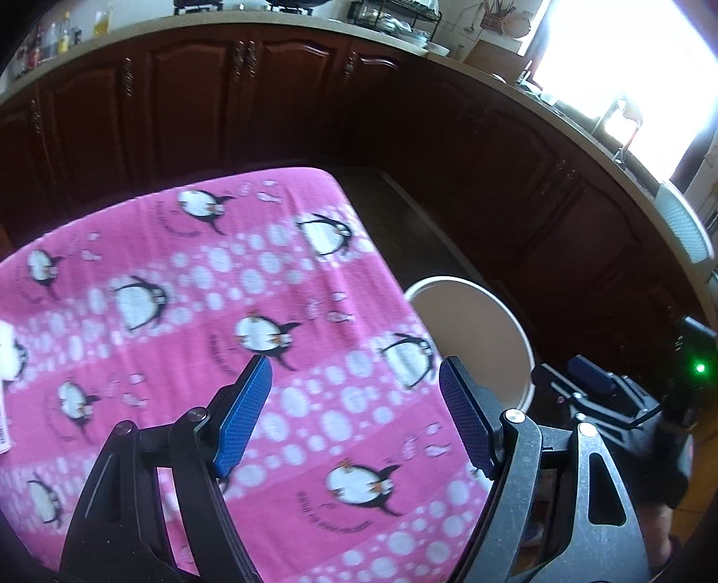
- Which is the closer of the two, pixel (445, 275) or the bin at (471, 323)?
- It looks like the bin at (471, 323) is nearer.
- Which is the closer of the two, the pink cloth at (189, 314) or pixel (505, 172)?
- It looks like the pink cloth at (189, 314) is nearer.
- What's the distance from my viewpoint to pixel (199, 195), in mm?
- Approximately 229 mm.
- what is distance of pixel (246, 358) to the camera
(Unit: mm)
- Roughly 204 mm.
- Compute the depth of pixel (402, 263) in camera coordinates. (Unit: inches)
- Somewhere near 44.6 in.
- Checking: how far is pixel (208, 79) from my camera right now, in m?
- Estimated at 0.641 m.
